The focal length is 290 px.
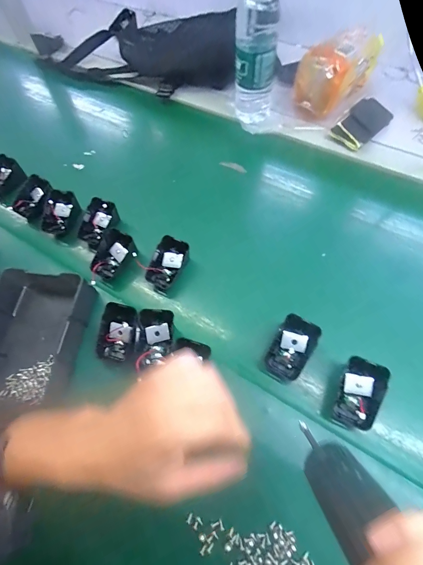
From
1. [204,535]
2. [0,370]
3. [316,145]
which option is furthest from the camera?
[316,145]

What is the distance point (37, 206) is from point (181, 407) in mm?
421

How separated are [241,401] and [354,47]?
1.832ft

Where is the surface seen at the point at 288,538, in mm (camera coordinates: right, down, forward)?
(74, 244, 281)

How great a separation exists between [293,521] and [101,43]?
0.93 m

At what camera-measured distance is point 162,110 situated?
0.58 metres

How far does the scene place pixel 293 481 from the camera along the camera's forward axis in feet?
0.99

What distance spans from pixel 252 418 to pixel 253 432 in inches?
0.55

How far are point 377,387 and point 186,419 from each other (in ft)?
0.75

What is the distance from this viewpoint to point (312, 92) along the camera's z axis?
0.51m

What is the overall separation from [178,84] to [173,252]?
1.365 ft

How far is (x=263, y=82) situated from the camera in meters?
0.49

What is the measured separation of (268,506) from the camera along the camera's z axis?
29.5cm

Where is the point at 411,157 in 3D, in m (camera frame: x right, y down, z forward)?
(0.331, -0.207, 0.487)

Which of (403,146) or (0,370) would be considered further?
(403,146)

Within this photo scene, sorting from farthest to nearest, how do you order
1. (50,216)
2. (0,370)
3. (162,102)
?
(162,102), (50,216), (0,370)

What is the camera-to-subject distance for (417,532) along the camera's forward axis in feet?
0.37

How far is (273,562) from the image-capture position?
0.901 ft

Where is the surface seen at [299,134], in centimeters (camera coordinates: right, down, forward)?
(15.7, -26.4, 52.5)

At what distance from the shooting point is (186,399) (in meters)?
0.22

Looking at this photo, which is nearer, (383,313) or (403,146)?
(403,146)

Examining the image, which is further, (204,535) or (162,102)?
(162,102)

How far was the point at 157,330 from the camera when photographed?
0.36 metres
